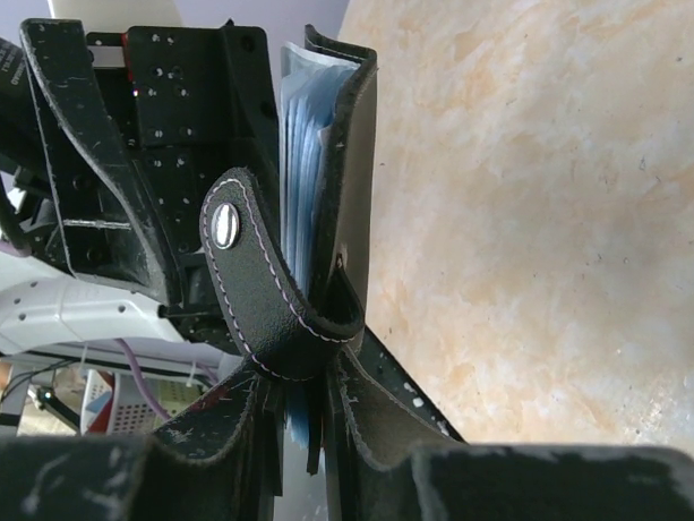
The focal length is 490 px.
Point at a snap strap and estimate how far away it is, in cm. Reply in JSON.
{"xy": [224, 224], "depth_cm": 11.4}
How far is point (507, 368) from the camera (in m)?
0.280
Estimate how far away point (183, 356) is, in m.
0.843
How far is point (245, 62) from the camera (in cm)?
22.0
